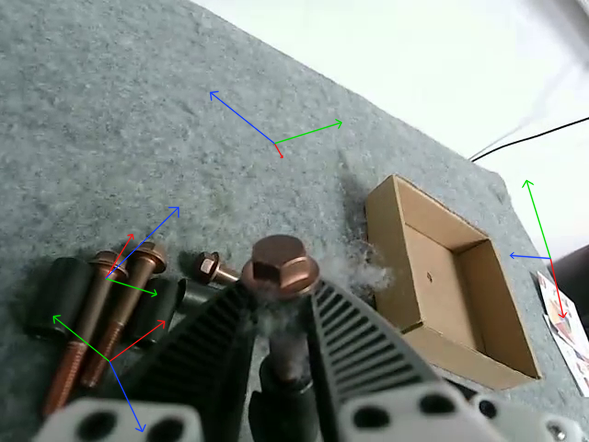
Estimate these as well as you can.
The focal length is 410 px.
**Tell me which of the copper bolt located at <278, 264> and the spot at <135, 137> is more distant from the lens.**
spot at <135, 137>

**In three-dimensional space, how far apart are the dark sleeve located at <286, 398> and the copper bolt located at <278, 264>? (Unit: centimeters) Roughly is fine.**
4

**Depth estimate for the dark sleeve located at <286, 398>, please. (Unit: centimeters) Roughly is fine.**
12

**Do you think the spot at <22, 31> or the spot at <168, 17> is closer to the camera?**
spot at <22, 31>

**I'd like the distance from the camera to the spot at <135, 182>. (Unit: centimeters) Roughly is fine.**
24

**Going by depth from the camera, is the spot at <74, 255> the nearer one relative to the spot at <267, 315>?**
No.

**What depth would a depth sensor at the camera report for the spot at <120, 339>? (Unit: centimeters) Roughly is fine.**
19

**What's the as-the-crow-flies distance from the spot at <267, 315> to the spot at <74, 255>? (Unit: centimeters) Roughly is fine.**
13

